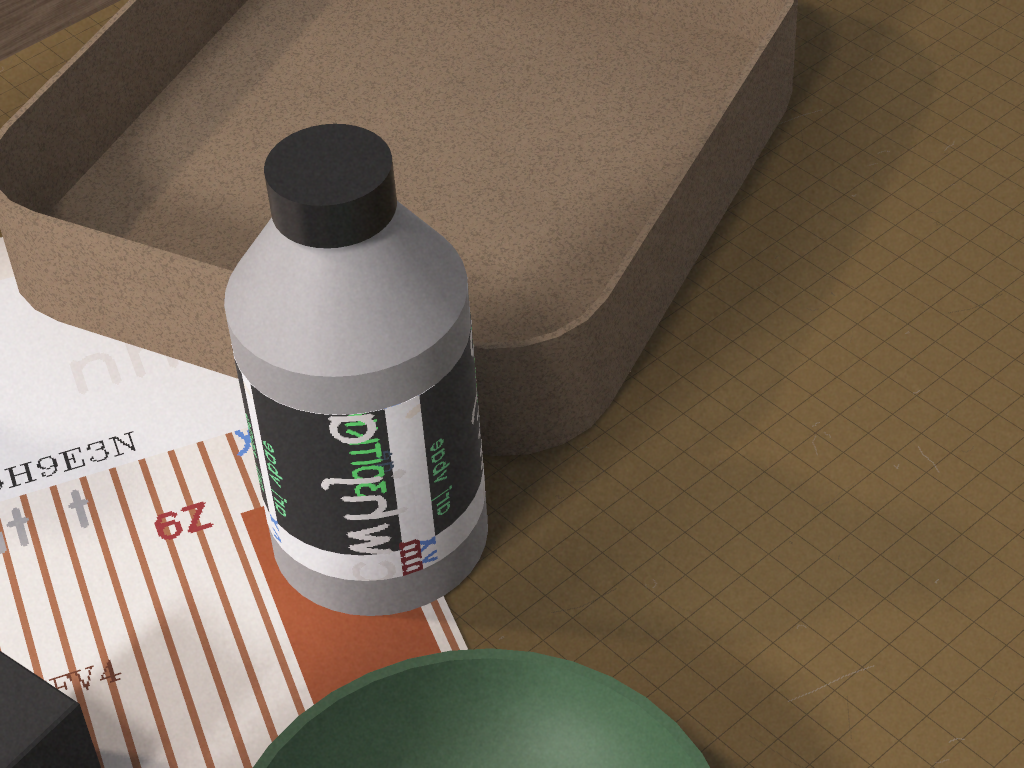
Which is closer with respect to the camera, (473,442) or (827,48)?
(473,442)

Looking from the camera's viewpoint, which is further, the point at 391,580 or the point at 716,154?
the point at 716,154

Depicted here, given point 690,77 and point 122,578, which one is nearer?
point 122,578

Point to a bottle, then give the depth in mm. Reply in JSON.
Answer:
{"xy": [358, 381], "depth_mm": 485}

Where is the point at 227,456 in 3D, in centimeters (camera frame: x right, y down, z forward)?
(-8.2, 2.1, 59.2)

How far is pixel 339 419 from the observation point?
1.619 feet

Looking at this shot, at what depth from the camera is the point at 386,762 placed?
19.74 inches

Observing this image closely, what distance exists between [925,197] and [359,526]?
0.241 metres

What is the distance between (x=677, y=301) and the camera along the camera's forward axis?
0.631 metres

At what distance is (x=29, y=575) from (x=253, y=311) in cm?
12.5

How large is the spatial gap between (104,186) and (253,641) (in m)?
0.199

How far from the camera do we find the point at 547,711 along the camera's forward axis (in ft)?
1.649

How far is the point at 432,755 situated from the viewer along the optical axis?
0.504 m

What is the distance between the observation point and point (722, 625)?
1.779ft

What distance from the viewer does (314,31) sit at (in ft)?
2.401

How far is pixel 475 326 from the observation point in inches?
24.44

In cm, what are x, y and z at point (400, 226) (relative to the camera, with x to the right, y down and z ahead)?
(-2.7, -3.8, 48.7)

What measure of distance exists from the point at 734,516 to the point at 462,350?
0.108 meters
